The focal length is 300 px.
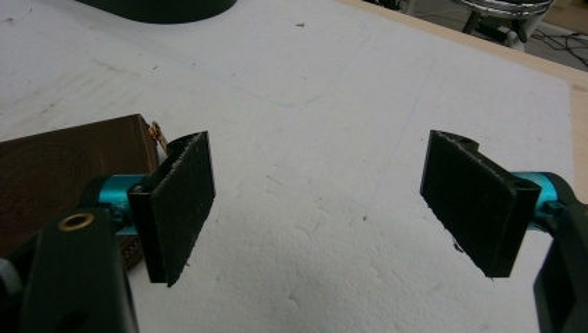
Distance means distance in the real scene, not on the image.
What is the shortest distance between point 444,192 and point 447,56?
263mm

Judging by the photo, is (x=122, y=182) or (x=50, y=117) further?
(x=50, y=117)

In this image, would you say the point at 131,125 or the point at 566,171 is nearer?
the point at 131,125

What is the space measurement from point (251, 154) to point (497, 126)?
0.199m

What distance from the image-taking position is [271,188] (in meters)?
0.189

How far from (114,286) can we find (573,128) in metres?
0.334

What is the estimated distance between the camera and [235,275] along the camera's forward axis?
0.154m

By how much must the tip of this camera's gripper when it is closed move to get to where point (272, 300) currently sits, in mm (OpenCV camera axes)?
(-19, 60, 36)

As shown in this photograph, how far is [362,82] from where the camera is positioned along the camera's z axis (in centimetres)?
26.6

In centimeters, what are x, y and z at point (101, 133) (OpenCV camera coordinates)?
(-10.0, -1.7, 15.6)

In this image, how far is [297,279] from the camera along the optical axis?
15.5cm

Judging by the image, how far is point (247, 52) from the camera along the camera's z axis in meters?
0.281

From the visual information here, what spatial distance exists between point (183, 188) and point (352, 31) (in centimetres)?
29.5

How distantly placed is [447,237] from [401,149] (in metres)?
0.070

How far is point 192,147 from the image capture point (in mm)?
96

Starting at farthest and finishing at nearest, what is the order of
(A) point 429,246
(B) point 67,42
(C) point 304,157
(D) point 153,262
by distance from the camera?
(B) point 67,42 > (C) point 304,157 > (A) point 429,246 > (D) point 153,262

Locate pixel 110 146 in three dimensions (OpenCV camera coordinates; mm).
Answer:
(-93, -10, 152)

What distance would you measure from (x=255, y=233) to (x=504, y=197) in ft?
0.408

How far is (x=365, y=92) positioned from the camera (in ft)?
0.845

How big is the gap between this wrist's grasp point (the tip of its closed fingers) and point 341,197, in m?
0.080

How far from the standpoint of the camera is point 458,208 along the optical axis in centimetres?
9.1

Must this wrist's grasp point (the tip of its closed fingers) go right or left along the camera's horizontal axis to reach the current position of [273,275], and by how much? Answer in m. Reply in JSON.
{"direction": "left", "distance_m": 0.019}

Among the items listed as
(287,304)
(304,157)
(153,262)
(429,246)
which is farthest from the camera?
(304,157)

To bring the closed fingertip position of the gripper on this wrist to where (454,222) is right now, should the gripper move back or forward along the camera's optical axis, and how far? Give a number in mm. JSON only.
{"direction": "back", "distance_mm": 19}

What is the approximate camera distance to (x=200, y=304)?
14.4 cm

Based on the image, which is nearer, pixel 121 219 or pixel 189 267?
pixel 121 219

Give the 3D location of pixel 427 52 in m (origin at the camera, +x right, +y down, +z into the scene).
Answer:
(0.137, -0.117, 0.307)
